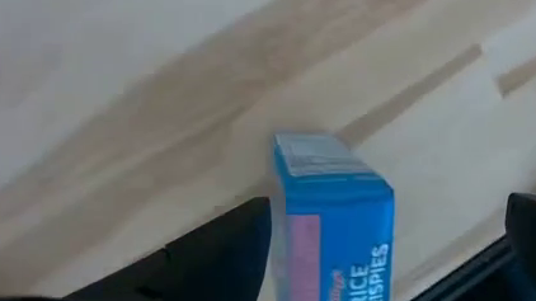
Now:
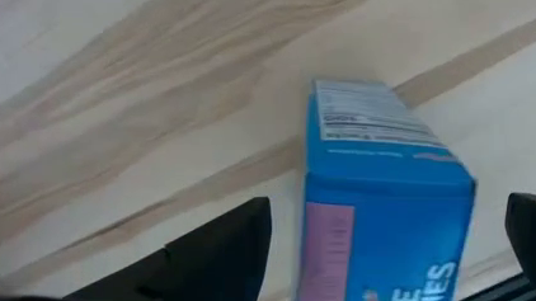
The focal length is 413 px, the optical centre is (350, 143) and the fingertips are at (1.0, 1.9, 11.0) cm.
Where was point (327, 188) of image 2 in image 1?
[300, 205]
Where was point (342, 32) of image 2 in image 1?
[290, 95]
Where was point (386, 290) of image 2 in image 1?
[346, 267]
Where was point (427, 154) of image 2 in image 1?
[362, 176]
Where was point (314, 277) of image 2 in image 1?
[297, 264]
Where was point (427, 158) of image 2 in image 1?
[362, 179]
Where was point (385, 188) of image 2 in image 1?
[335, 203]
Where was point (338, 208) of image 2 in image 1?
[309, 217]
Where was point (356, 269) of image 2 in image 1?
[325, 256]
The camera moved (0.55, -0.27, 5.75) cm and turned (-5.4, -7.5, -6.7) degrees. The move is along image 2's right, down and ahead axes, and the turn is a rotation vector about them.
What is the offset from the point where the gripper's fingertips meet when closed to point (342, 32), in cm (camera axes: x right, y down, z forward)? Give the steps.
Same point in image 1: (290, 95)
Lens distortion: small
With the camera's turn undone = (290, 95) rotated by (5.4, 7.5, 6.7) degrees = (352, 52)
Shift in y = 52 - 32 = 20 px
Pixels from centre = 52 - 143 = -91 px
Depth = (focal length × move down - pixels from centre × move ahead) / shift = (413 × (-0.27) - (-91) × 5.75) / 20 = (-111.51 - (-523.25)) / 20 = 411.74 / 20 = 20.6 cm
Right of the camera = (x - centre x) × depth / focal length = (342 - 350) × 20.6 / 413 = -0.4 cm
Down from the camera = (y - centre y) × depth / focal length = (32 - 143) × 20.6 / 413 = -5.5 cm
Offset = (right, down, depth) - fingertips = (-0.4, -5.5, 20.6) - (1.0, 1.9, 11.0) = (-1.4, -7.4, 9.6) cm
Between the fingers? no
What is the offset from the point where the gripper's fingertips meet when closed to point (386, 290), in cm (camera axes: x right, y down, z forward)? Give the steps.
Same point in image 1: (346, 267)
Lens distortion: small
With the camera's turn undone = (346, 267) rotated by (5.4, 7.5, 6.7) degrees = (388, 228)
Shift in y = 228 - 290 = -62 px
Pixels from centre = 228 - 143 = 85 px
Depth = (focal length × move down - pixels from centre × move ahead) / shift = (413 × (-0.27) - 85 × 5.75) / (-62) = (-111.51 - 488.75) / (-62) = -600.26 / (-62) = 9.7 cm
Right of the camera = (x - centre x) × depth / focal length = (386 - 350) × 9.7 / 413 = 0.8 cm
Down from the camera = (y - centre y) × depth / focal length = (290 - 143) × 9.7 / 413 = 3.5 cm
Offset = (right, down, depth) - fingertips = (0.8, 3.5, 9.7) - (1.0, 1.9, 11.0) = (-0.2, 1.6, -1.3) cm
Between the fingers? maybe
